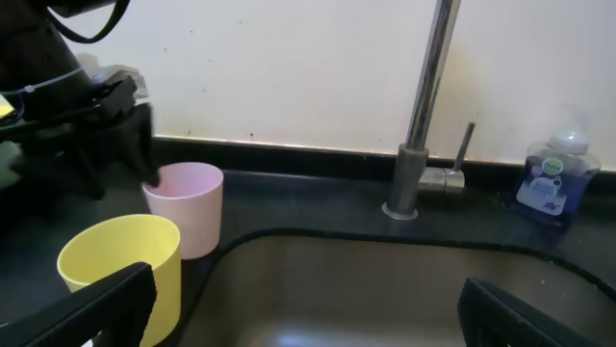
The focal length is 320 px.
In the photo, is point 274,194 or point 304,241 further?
point 274,194

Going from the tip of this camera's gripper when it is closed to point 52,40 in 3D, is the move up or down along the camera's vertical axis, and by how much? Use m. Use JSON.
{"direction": "up", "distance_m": 0.131}

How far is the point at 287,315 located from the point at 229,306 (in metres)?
0.064

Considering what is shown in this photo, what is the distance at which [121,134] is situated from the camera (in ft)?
0.841

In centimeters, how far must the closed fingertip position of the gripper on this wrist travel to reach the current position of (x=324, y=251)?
30.4

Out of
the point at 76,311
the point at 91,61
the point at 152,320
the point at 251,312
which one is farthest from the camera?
the point at 91,61

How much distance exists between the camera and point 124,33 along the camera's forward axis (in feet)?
1.546

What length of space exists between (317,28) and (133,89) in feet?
0.915

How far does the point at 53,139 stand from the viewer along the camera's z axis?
0.796 feet

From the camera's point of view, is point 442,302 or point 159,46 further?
point 159,46

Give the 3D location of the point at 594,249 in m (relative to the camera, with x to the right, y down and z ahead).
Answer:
(0.359, 0.089, 0.391)

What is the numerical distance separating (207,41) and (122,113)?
25.7 cm

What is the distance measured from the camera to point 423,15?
1.450 feet

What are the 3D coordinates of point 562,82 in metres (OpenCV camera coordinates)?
(0.381, -0.144, 0.467)

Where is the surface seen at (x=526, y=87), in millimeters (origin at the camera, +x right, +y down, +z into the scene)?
(330, -138, 473)

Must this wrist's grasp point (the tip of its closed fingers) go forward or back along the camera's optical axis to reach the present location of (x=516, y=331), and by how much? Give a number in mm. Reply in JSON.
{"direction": "back", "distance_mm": 26}

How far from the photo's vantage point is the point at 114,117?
0.254 m

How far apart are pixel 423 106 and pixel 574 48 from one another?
0.272 meters

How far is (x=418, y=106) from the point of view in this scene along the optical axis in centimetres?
38.2

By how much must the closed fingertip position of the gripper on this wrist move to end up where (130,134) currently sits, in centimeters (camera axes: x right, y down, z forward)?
(-15.1, -6.6, 16.7)

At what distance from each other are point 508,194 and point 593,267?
160mm

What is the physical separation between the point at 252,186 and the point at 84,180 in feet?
0.747

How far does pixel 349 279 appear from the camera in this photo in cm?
39.9

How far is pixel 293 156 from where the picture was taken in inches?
20.22

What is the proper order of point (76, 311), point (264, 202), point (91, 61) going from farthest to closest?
point (91, 61) → point (264, 202) → point (76, 311)

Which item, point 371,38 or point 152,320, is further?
point 371,38

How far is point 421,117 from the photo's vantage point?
0.384 m
